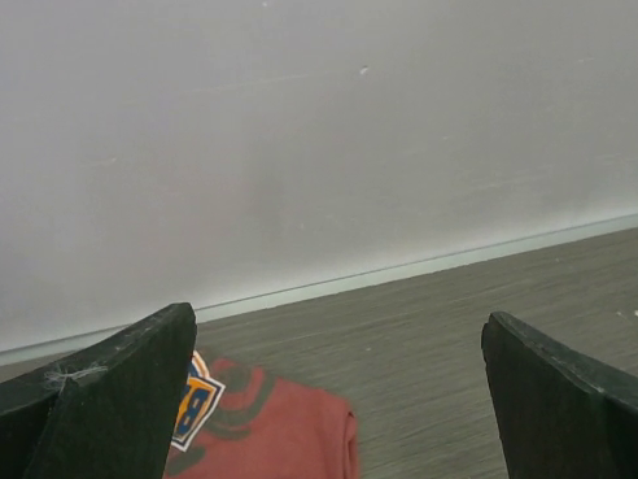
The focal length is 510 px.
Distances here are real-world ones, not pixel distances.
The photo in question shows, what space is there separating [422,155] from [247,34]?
7.46 inches

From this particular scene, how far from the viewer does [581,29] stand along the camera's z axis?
0.397 meters

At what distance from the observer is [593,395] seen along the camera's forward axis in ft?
0.268

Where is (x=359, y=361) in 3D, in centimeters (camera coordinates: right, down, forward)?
(3.9, 11.5, 47.5)

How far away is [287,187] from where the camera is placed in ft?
1.453

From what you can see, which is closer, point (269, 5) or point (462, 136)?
point (269, 5)

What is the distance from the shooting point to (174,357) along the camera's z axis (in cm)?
13.4

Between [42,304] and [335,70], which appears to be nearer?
[335,70]

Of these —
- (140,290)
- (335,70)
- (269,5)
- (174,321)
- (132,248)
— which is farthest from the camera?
(140,290)

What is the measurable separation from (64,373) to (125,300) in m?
0.426

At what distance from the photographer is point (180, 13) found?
32.0 centimetres

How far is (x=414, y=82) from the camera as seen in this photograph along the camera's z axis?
39.7 centimetres

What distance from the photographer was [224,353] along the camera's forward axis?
483 millimetres

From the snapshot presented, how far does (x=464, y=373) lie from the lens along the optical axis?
1.523ft

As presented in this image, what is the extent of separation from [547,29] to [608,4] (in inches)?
1.99

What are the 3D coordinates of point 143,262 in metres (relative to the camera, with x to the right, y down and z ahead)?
(-0.158, 0.021, 0.465)

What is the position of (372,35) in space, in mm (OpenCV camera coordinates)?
(38, -143, 360)

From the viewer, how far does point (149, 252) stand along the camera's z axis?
18.03 inches

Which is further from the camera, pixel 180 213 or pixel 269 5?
pixel 180 213

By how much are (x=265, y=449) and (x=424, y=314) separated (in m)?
0.205

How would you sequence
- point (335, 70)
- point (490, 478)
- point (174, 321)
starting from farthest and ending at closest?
point (490, 478)
point (335, 70)
point (174, 321)

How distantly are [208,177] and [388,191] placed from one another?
0.543 ft

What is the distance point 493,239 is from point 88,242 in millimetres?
416
